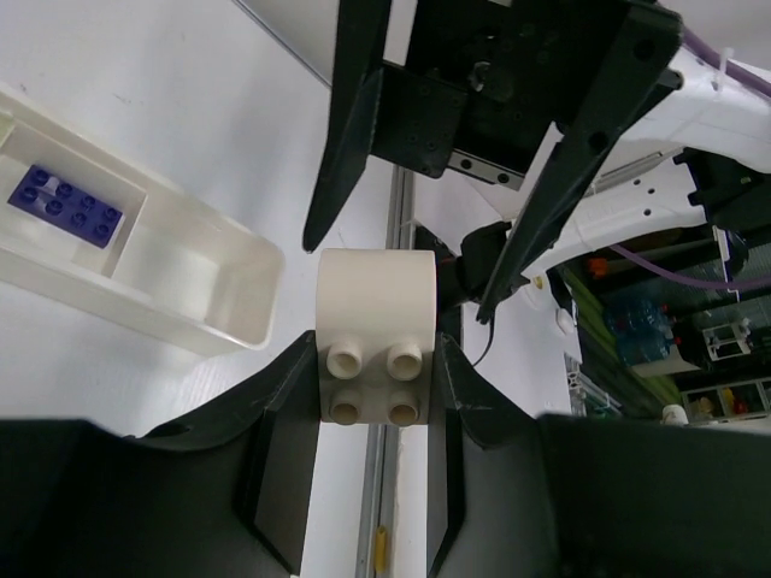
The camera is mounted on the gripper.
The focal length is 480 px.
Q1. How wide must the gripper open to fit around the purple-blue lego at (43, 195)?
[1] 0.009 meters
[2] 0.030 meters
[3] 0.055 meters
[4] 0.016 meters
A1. 2

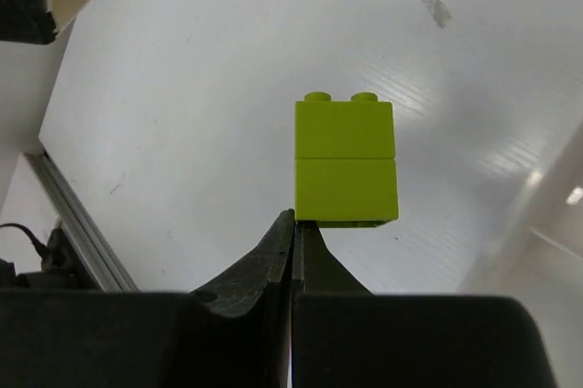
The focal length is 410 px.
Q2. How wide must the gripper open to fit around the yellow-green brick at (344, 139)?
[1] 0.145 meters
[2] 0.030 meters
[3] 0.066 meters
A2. 2

